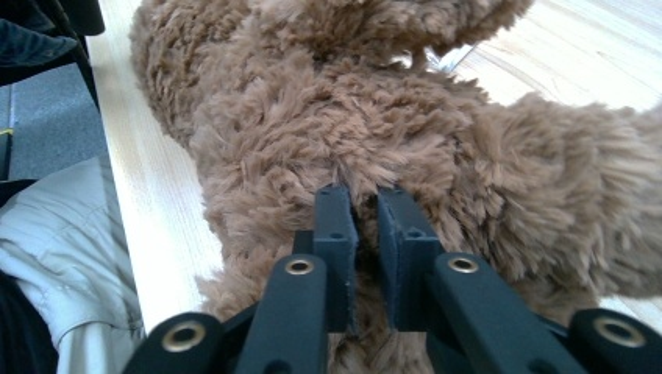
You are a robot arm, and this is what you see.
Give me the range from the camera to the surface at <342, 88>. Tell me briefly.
About 124 millimetres.
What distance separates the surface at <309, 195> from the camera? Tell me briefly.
Its depth is about 107 millimetres.
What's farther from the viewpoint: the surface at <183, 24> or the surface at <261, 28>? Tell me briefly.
Farther: the surface at <183, 24>
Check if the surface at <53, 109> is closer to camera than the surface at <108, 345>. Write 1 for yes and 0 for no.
0
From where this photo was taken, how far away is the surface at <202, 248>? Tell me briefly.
About 217 millimetres from the camera.
